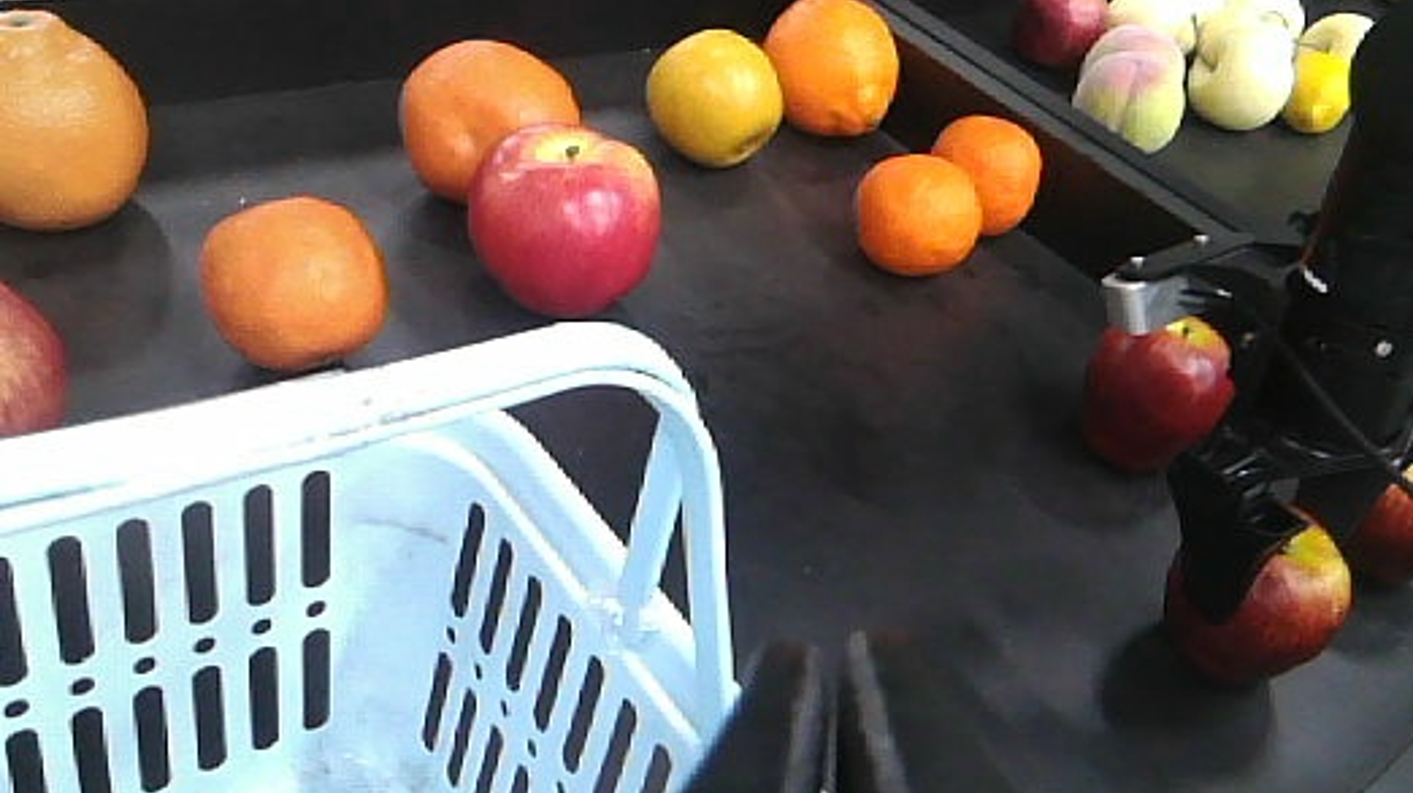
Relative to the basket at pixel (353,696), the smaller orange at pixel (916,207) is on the right in the image.
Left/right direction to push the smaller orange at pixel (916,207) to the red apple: left.
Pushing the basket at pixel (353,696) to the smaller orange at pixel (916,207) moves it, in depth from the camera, farther
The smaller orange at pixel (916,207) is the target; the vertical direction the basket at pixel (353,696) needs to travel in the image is up.
